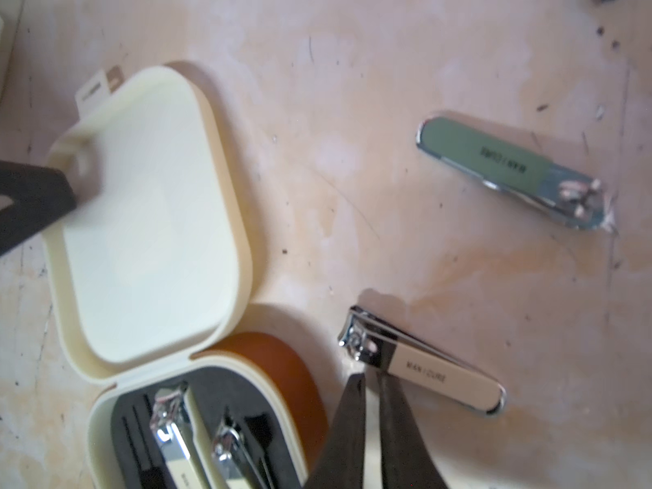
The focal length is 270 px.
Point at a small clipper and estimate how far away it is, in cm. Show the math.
Location: (376, 342)
Edges: (344, 326), (501, 409)
Apparent span = √((501 − 344)² + (409 − 326)²) = 178 px
True span ≈ 6.0 cm
Depth = focal length × true span / apparent span = 270 × 6.0 / 178 = 9.1 cm
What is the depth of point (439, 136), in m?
0.088
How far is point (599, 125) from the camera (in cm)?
8.2
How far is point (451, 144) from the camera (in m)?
0.087
